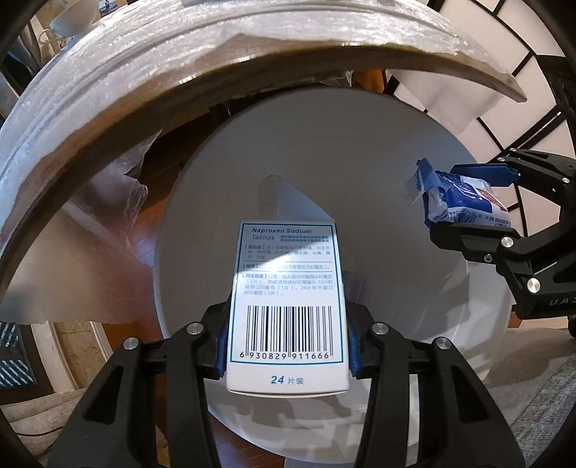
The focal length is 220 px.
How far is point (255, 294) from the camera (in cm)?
8.1
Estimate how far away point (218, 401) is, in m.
0.097
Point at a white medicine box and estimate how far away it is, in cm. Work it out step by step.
Pixel: (286, 306)
Edge pixels: (230, 308), (345, 308)
Size in pixels = 345 - 230 = 115 px
Real size ~ 4.3 cm
Distance from the camera = focal length * real size / size in pixels = 220 * 4.3 / 115 = 8.2 cm
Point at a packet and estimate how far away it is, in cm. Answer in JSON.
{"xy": [464, 201], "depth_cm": 8.6}
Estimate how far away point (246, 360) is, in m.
0.066
